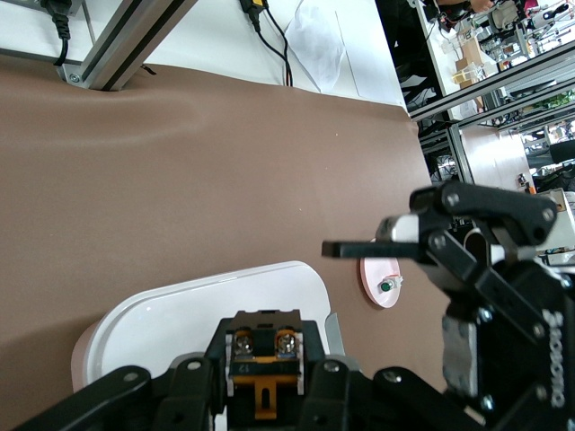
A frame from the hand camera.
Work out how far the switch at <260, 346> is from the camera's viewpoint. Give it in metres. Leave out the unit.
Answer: 0.128
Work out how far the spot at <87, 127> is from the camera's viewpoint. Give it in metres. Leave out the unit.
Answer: 0.465
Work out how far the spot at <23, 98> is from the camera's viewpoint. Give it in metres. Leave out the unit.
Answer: 0.419
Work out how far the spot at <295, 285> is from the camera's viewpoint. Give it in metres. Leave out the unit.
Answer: 0.466
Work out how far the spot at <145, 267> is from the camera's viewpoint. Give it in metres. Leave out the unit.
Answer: 0.482
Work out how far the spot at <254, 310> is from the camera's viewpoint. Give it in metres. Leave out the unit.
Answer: 0.407
